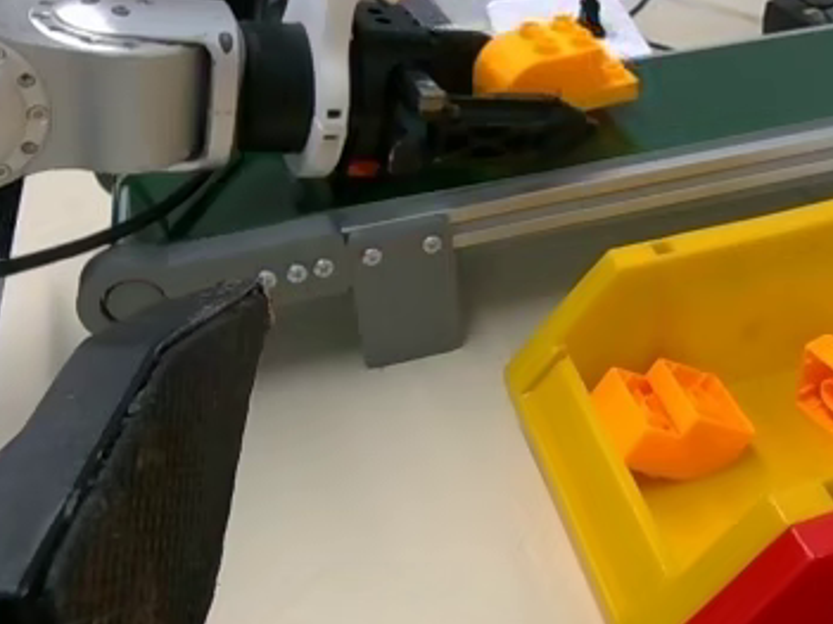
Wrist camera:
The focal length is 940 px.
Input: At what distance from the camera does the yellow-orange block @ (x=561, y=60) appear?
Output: I'd estimate 0.375m.
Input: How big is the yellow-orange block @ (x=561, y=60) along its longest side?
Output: Roughly 0.061m.
